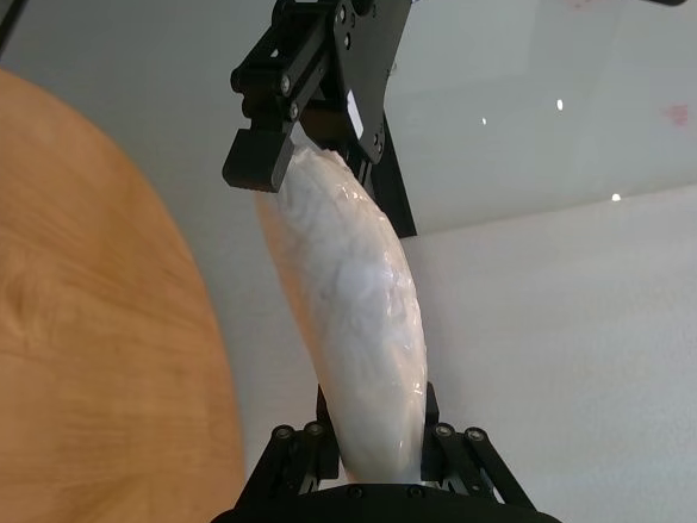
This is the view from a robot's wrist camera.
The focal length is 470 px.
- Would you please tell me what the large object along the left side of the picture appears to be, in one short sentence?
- It appears to be a wooden surface with a curved edge, like a round tabletop.
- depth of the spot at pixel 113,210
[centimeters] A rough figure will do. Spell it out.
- forty centimetres
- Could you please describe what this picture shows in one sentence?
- Two black robotic grippers hold opposite ends of a pale, shiny, plastic-like elongated item, with a curved wooden surface on the left and grey and white surfaces behind.
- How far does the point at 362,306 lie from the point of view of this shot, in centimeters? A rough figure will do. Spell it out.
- fifteen centimetres
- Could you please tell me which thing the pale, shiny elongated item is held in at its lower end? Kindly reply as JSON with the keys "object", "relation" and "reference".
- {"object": "pale shiny elongated item", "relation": "in", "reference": "black gripper at the bottom of the picture"}
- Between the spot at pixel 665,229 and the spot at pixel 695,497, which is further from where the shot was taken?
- the spot at pixel 665,229
